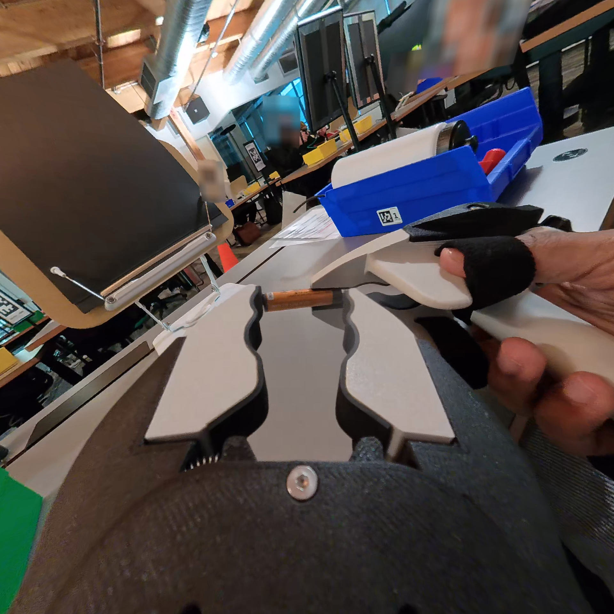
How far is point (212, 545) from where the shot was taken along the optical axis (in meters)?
0.042

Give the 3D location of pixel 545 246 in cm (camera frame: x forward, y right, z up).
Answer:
(10.2, 9.5, 2.4)

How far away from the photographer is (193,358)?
0.083 metres

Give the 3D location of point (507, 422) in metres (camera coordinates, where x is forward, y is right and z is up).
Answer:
(0.161, 0.125, -0.072)

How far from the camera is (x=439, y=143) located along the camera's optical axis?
322mm

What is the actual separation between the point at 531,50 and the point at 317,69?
93.0cm

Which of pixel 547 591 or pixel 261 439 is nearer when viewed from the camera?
pixel 547 591

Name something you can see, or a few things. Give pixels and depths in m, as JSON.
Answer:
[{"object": "white roll", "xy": [385, 156], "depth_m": 0.382}, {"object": "stand", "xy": [83, 186], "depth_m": 0.435}, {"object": "blue bin", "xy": [428, 192], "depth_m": 0.360}, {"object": "grey table", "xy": [571, 186], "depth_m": 0.316}]

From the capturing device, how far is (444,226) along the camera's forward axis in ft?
0.429

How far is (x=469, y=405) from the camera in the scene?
6.9 cm

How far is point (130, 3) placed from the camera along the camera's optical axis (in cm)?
328.9

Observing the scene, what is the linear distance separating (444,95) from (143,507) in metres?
4.242

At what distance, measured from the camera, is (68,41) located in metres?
3.049

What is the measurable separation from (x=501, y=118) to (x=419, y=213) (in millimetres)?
203

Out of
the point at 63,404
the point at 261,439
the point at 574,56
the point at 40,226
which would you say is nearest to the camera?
the point at 261,439

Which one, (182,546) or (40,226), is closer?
(182,546)

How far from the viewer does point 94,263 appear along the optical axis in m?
0.414

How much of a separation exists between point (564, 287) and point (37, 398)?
246.6 centimetres
